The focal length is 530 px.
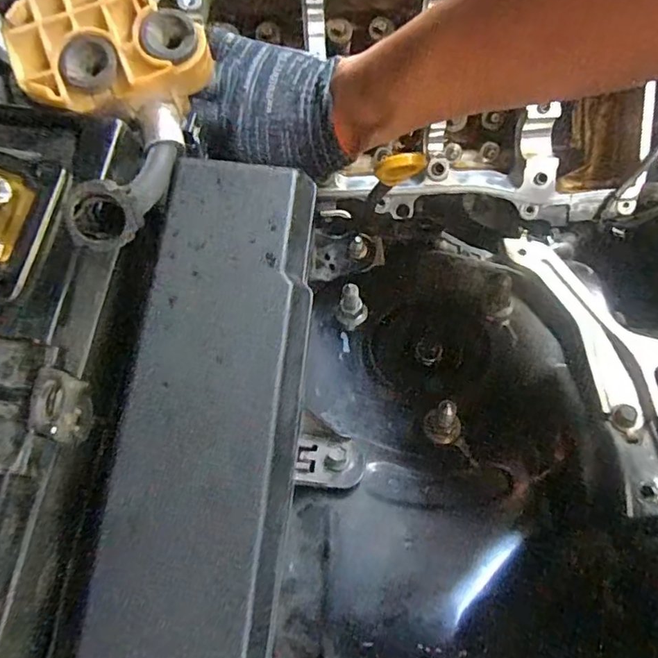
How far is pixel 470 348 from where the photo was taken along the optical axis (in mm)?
335

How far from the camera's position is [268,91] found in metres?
0.391

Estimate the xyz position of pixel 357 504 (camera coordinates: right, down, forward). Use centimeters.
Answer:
(1.5, 9.0, 26.8)

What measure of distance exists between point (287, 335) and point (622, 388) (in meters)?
0.202

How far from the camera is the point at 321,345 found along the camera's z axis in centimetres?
33.7

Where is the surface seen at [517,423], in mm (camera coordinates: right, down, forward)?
(110, 55, 302)

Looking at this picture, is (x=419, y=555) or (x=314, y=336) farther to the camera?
(x=314, y=336)

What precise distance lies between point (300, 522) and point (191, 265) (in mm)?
136

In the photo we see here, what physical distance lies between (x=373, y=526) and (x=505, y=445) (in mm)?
91

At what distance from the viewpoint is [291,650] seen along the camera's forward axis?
0.225 meters

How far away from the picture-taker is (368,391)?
0.321 meters

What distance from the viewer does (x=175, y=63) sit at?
0.246 meters

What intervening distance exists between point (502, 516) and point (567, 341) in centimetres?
12.1

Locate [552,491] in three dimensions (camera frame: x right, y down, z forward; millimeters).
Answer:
(119, 86, 276)

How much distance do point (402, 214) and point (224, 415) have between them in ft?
1.080

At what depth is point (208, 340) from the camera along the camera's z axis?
225 mm

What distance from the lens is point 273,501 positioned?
0.712ft

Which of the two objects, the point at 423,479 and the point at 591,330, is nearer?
the point at 423,479

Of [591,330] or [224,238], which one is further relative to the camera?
[591,330]

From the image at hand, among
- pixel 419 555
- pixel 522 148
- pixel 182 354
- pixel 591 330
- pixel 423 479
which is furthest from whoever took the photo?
pixel 522 148

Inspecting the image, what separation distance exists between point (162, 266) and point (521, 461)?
0.695 feet

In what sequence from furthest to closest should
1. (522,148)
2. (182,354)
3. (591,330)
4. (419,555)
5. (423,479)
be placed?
1. (522,148)
2. (591,330)
3. (423,479)
4. (419,555)
5. (182,354)

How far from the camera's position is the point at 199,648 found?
202mm
